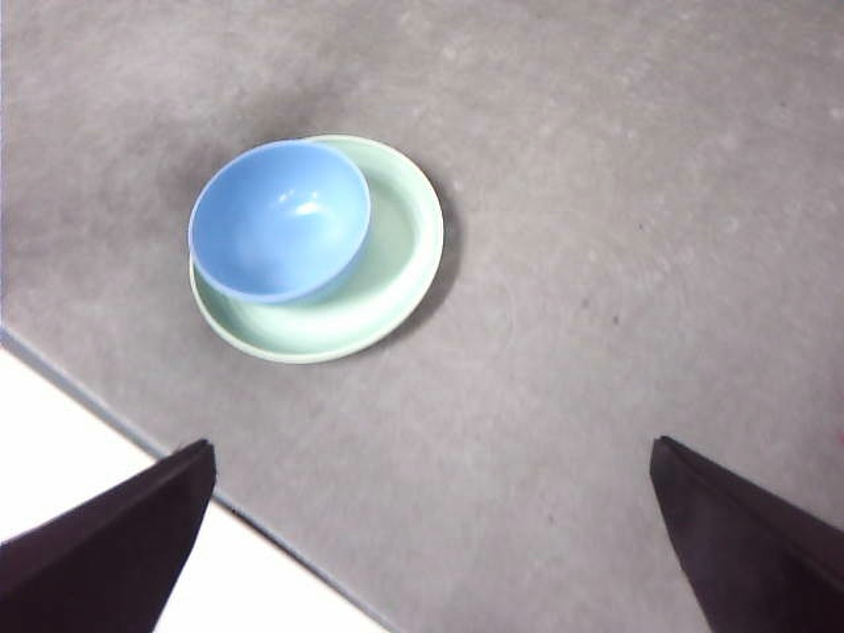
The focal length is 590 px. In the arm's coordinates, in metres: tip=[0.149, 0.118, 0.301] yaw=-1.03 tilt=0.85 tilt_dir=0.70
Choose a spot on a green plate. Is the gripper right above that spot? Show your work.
Green plate: pixel (326, 326)
Going straight down, the gripper lands at: (508, 562)
Offset right in the image: about -0.127 m
Offset up in the image: about 0.163 m
Image right, in the arm's axes = (cos(yaw), sin(yaw)) = (cos(-1.03), sin(-1.03)) = (0.515, -0.857)
Image up, in the arm's axes = (-sin(yaw), cos(yaw)) = (0.857, 0.515)
Move = offset right * image right + offset up * image up = -0.127 * (0.515, -0.857) + 0.163 * (0.857, 0.515) = (0.074, 0.193) m
Target = tip + move = (0.149, 0.118) + (0.074, 0.193) = (0.223, 0.311) m
Length of the move = sqrt(0.074^2 + 0.193^2) = 0.207 m
Lined up (within 0.02 m)? 0.207 >= 0.02, so no
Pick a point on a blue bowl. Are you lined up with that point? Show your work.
Blue bowl: pixel (280, 218)
Going straight down, the gripper lands at: (508, 562)
Offset right in the image: about -0.172 m
Offset up in the image: about 0.258 m
Image right, in the arm's axes = (cos(yaw), sin(yaw)) = (cos(-1.03), sin(-1.03)) = (0.515, -0.857)
Image up, in the arm's axes = (-sin(yaw), cos(yaw)) = (0.857, 0.515)
Move = offset right * image right + offset up * image up = -0.172 * (0.515, -0.857) + 0.258 * (0.857, 0.515) = (0.133, 0.280) m
Target = tip + move = (0.149, 0.118) + (0.133, 0.280) = (0.282, 0.398) m
Length of the move = sqrt(0.133^2 + 0.280^2) = 0.310 m
Lined up (within 0.02 m)? 0.310 >= 0.02, so no
